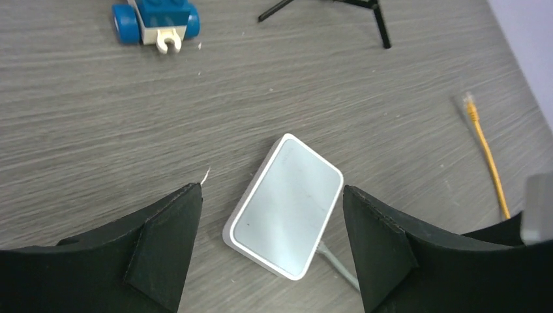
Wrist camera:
Operator: Judging by the image, how wide do you think the small white box seen at (275, 225) is? A rough figure will do. Tell me briefly.
Robot: Around 0.07 m across.
Operator: What is the longest measurement of the small white box seen at (275, 225)? A rough figure will do. Answer in a sentence.
Robot: My estimate is 0.10 m.
Operator: Give me the range from the camera to the small white box seen at (275, 225). A rough figure will do. Answer in a sentence.
Robot: That's 0.22 m.
